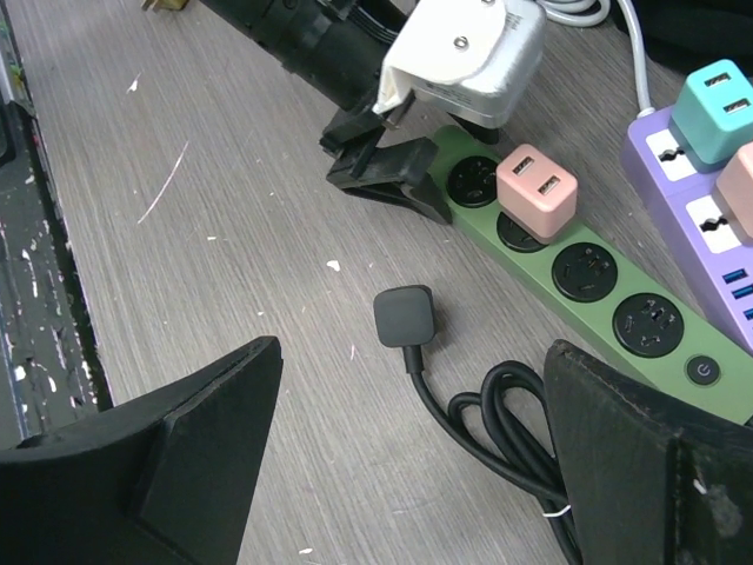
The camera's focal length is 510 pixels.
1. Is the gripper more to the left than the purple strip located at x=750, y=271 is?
Yep.
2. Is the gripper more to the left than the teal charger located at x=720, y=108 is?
Yep.
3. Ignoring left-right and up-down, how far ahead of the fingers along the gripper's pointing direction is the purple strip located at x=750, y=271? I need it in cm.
Something like 9.9 centimetres.
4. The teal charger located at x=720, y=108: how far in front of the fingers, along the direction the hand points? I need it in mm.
About 151 millimetres, forward only.
